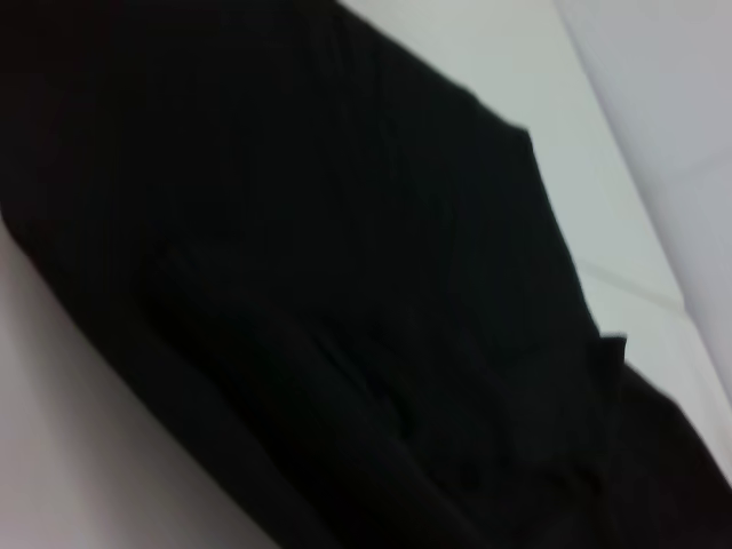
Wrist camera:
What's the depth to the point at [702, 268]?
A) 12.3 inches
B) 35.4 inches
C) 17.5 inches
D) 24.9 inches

B

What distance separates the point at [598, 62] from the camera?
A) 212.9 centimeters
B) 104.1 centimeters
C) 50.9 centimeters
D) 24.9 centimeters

B

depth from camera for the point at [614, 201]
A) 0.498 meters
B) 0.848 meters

B

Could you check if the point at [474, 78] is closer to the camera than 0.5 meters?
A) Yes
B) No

B

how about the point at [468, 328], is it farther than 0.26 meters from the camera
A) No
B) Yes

B

